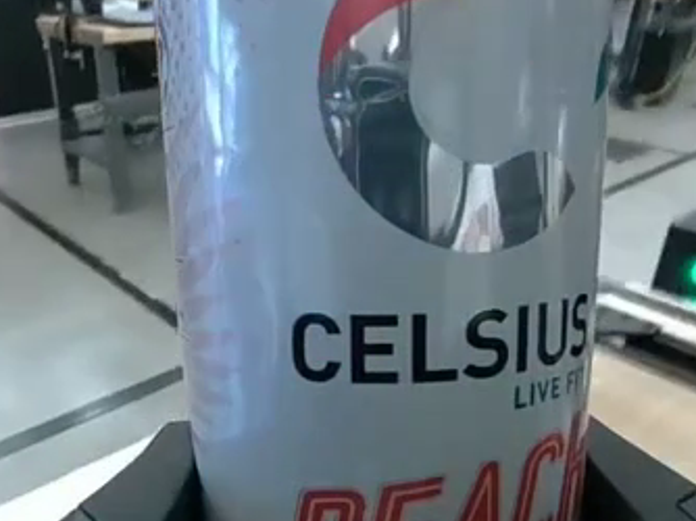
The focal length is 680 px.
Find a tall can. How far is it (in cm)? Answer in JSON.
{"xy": [388, 84], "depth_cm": 6.5}
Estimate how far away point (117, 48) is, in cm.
307.0
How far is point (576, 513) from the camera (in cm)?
8.4
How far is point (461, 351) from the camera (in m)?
0.070
